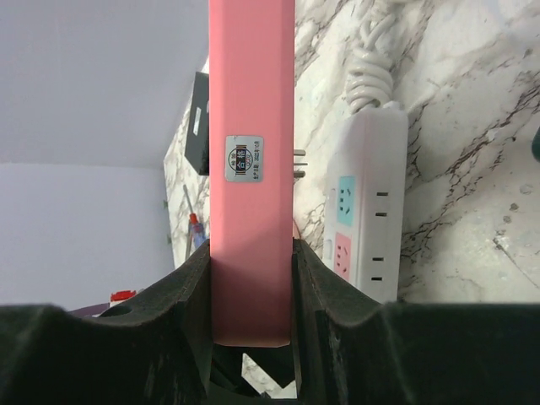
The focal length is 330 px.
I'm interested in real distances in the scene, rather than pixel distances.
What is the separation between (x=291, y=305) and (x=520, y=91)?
0.175 meters

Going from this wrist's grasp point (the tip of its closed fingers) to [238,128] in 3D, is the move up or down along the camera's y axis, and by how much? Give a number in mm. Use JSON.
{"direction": "up", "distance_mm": 45}

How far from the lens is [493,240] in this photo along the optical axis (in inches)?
7.63

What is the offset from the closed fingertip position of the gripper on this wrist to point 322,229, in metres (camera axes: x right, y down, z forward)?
(0.055, 0.004, 0.179)

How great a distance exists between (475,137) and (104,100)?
66.3cm

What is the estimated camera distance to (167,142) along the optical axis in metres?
0.842

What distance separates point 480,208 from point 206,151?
0.433 meters

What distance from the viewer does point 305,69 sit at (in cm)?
35.1

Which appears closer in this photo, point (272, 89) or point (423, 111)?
point (272, 89)

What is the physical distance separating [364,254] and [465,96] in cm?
11.9

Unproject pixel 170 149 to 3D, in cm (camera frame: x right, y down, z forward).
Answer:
(-26.1, -14.0, 84.0)

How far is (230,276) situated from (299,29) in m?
0.328

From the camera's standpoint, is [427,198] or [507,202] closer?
[507,202]

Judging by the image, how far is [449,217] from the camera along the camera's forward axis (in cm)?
21.7

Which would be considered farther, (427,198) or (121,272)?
(121,272)

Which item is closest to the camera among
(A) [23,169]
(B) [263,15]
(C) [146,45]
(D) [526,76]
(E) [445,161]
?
(B) [263,15]

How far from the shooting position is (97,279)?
29.80 inches

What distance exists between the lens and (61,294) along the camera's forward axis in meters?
0.712

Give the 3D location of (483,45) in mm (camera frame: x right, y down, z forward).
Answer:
(128, -97, 198)

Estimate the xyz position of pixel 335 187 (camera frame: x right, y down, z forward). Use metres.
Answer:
(0.047, -0.013, 0.246)

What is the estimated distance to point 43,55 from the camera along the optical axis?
52.3cm

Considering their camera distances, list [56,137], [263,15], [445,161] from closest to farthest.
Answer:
[263,15] < [445,161] < [56,137]

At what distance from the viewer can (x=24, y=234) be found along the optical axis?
0.724 metres

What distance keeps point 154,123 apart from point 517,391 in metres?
0.814

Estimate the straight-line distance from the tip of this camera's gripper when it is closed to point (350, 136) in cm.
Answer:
11.1

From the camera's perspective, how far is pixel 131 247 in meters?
0.820

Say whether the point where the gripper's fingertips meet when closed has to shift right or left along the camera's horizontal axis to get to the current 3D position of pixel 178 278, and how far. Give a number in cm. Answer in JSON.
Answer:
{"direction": "left", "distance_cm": 2.2}
